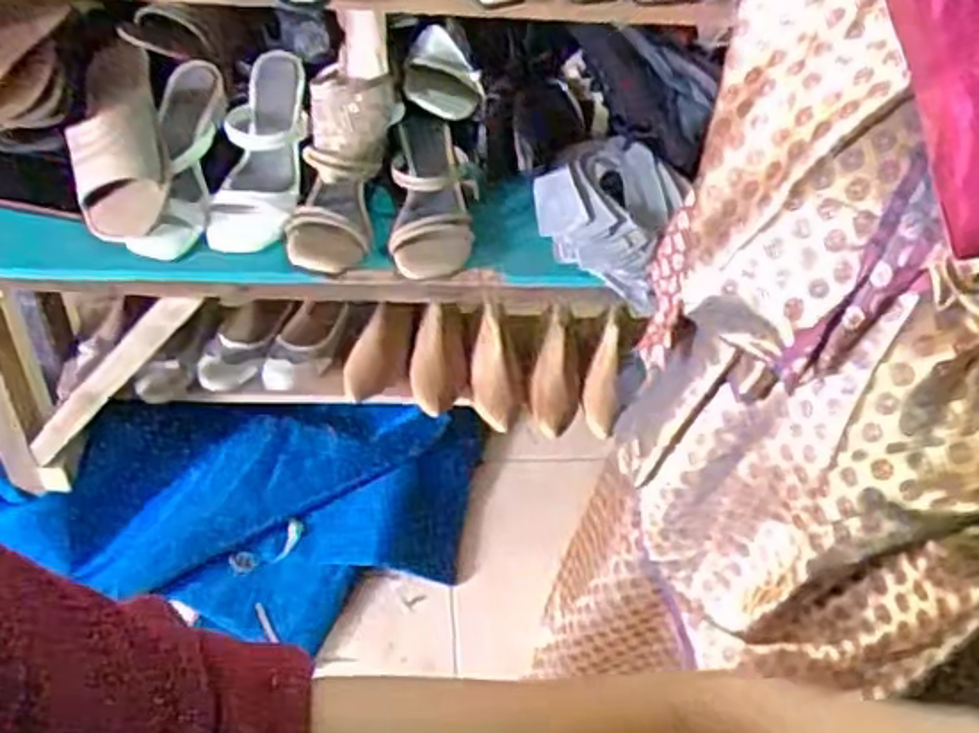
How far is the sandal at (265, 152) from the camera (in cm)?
106.0
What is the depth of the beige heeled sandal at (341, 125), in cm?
105.0
